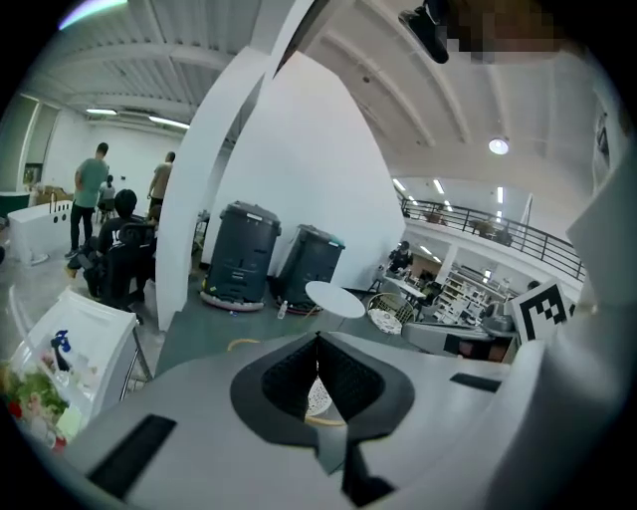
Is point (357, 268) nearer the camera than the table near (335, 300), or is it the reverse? The table near (335, 300)
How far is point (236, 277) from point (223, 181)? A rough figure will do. ~1.3 meters
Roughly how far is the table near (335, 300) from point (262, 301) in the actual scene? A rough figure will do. ~1.0 meters
